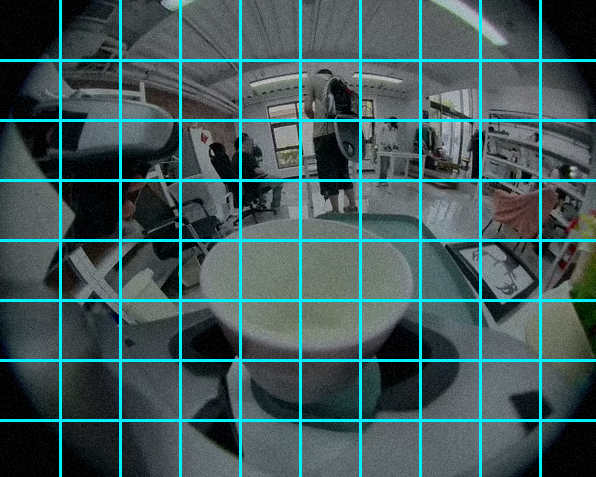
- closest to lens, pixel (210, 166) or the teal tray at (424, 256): teal tray at (424, 256)
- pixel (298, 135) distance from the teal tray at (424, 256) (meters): 4.95
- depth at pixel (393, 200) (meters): 2.04
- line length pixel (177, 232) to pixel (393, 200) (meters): 2.87
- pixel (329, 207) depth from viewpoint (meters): 2.11
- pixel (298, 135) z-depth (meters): 3.91
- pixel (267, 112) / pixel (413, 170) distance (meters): 4.60
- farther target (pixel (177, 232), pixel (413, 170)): pixel (413, 170)
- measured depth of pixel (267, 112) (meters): 3.41
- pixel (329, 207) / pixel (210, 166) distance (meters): 1.96
